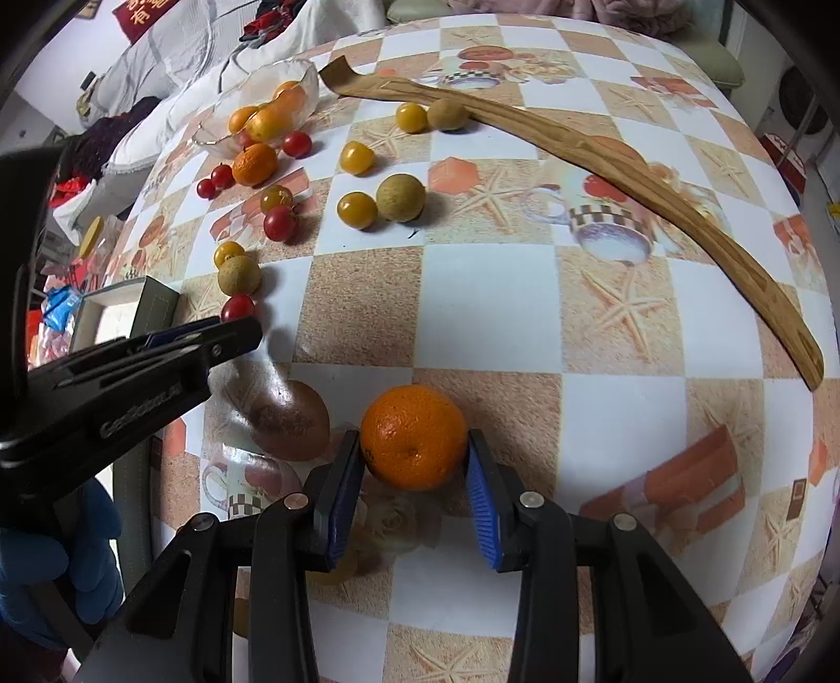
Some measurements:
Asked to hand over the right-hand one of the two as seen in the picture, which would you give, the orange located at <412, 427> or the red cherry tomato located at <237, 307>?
the orange
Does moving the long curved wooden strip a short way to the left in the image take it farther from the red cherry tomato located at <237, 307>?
no
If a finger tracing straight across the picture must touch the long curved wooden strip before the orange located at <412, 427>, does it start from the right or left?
right
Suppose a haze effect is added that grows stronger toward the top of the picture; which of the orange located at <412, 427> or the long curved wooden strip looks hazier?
the long curved wooden strip
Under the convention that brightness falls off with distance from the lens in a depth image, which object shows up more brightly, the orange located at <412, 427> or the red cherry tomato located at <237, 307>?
the orange
